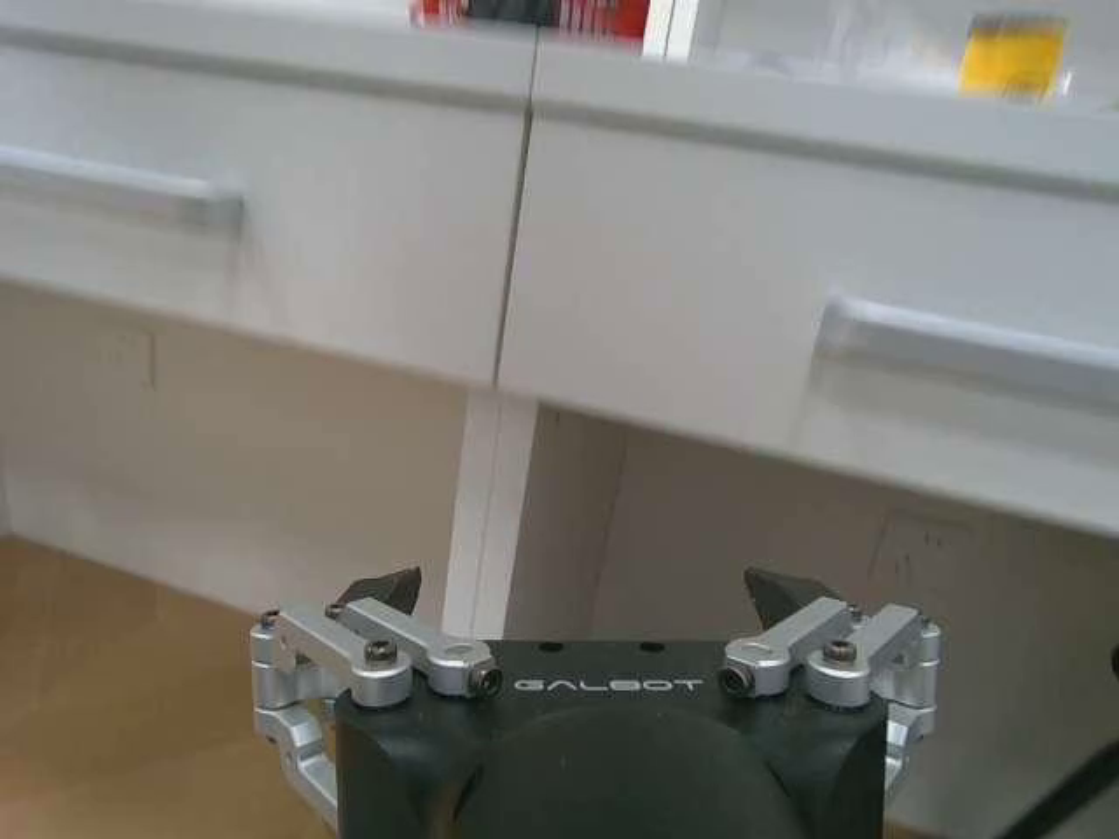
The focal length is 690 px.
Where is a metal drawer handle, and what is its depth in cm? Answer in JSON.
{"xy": [1035, 362], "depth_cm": 26.4}
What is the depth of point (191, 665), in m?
0.920
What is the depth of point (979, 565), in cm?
75.0
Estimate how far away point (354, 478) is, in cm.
92.0
